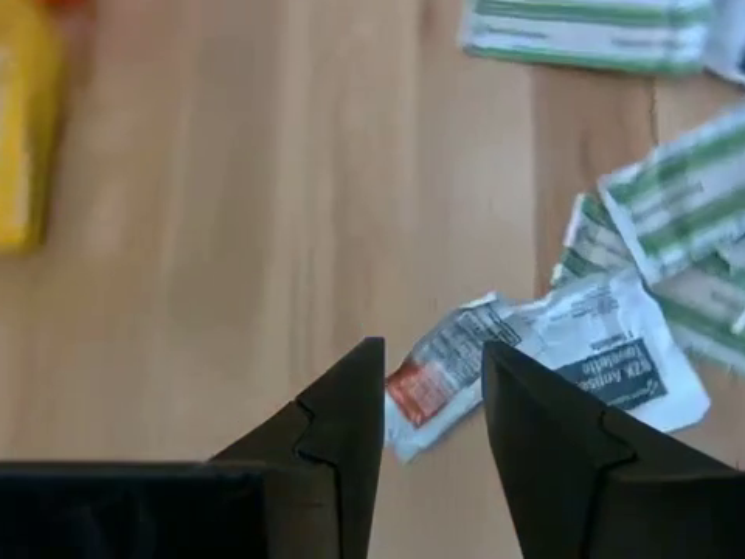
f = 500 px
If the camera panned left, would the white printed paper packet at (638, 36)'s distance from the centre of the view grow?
yes
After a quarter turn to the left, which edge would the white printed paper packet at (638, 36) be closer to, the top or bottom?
top
